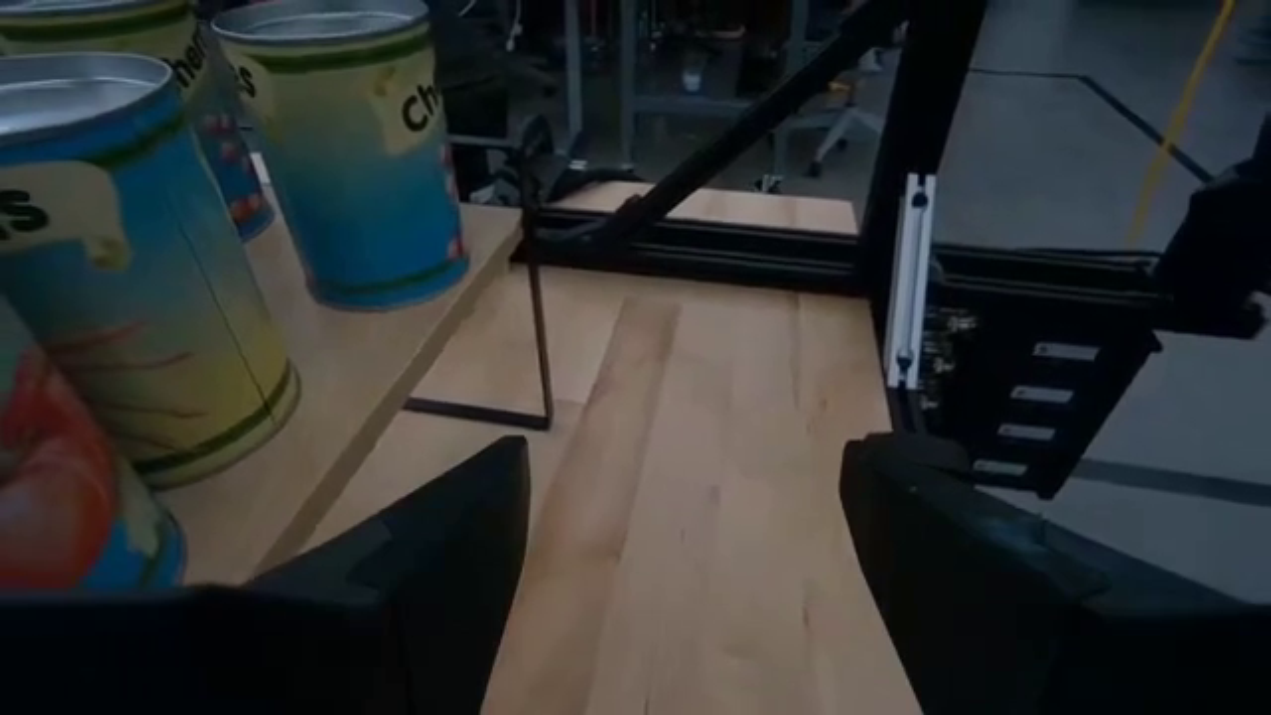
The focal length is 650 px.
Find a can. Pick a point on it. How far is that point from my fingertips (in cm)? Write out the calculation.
Where the fingertips would meet: pixel (699, 475), depth ≈ 11.0 cm
Can: pixel (130, 288), depth ≈ 15.7 cm
Forward = object depth − fingertip depth = 15.7 − 11.0 = 4.7 cm
Right of the fingertips ≈ -13.6 cm
Down from the fingertips ≈ -3.7 cm
Total distance = √(forward² + right² + down²) = √(4.7² + (-13.6)² + (-3.7)²) = 14.9 cm
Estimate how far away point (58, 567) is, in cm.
12.8
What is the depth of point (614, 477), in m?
0.378
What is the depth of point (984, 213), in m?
2.515
